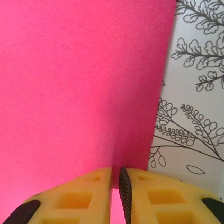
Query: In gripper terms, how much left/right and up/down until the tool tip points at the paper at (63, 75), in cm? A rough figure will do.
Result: Left by 2 cm and up by 4 cm
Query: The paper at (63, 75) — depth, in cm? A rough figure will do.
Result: 9 cm
